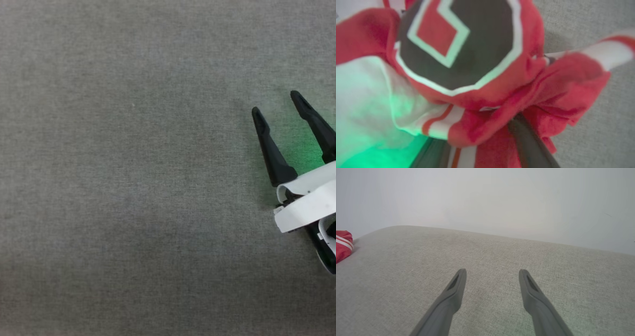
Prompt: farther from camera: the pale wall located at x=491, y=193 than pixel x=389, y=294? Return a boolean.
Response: True

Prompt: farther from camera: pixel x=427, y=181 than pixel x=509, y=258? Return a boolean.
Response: True

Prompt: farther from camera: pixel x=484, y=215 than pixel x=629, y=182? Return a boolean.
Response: True

